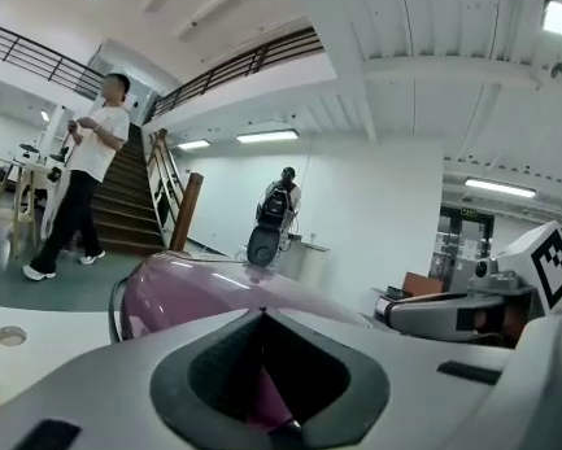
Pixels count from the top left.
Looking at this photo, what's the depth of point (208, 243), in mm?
3952 mm
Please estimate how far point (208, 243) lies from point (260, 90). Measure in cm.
305.5 cm
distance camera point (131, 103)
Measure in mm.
5163 mm
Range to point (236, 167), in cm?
392.8 cm
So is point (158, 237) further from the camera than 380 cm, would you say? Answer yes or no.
No
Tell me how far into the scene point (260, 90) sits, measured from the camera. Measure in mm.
2126 mm
